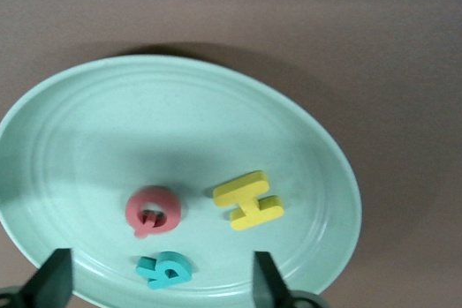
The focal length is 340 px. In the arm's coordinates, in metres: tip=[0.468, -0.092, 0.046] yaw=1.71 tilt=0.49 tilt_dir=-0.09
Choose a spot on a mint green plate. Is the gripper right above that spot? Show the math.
Mint green plate: pixel (58, 147)
Spot straight below the gripper: (175, 208)
Error right in the image: about -0.067 m
Error up in the image: about 0.036 m
Image right, in the arm's axes = (cos(yaw), sin(yaw)) = (cos(1.71), sin(1.71)) = (-0.139, 0.990)
Image up, in the arm's axes = (-sin(yaw), cos(yaw)) = (-0.990, -0.139)
Move = error right * image right + error up * image up = -0.067 * (-0.139, 0.990) + 0.036 * (-0.990, -0.139) = (-0.026, -0.071) m
Target = tip + move = (0.468, -0.092) + (-0.026, -0.071) = (0.442, -0.163) m
Length of the move = sqrt((-0.026)^2 + (-0.071)^2) = 0.076 m
Lined up (within 0.02 m)? 0.076 >= 0.02, so no
